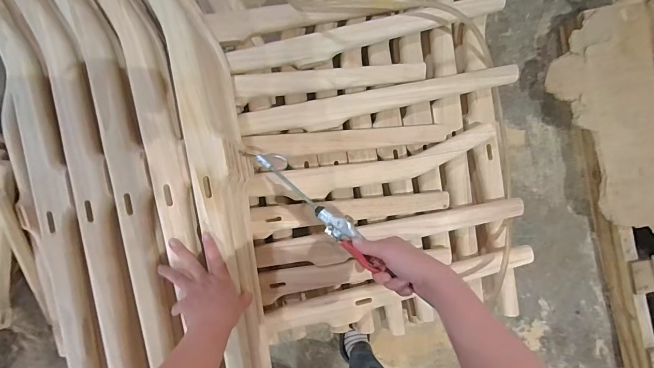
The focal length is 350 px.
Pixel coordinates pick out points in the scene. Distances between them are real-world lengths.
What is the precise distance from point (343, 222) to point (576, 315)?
93.6 cm

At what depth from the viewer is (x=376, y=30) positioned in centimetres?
72.9

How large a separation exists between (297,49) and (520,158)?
0.702m

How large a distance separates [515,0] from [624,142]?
0.469 m

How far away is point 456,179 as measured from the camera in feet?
2.439

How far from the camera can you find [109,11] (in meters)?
0.541

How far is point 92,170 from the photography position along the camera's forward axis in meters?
0.548

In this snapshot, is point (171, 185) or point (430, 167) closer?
point (171, 185)

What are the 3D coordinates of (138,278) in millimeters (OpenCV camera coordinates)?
(-300, 150, 560)

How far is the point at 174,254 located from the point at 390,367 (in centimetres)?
77.3

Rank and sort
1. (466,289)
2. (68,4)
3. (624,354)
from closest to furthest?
1. (466,289)
2. (68,4)
3. (624,354)

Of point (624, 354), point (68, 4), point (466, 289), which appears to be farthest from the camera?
point (624, 354)

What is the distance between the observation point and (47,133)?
0.549 meters

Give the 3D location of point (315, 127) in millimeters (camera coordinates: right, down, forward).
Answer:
(-23, -115, 718)

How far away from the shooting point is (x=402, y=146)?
0.732m

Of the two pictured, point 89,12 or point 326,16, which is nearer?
point 89,12

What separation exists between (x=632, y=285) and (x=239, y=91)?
108.7cm

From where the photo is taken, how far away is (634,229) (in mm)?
909

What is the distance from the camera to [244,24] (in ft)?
2.289

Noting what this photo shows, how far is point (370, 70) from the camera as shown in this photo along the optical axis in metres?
0.701

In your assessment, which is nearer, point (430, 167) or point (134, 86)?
point (134, 86)

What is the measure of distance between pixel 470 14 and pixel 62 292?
2.917 feet

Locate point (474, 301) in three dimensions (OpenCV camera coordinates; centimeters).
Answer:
(15.8, 12.6, 37.8)
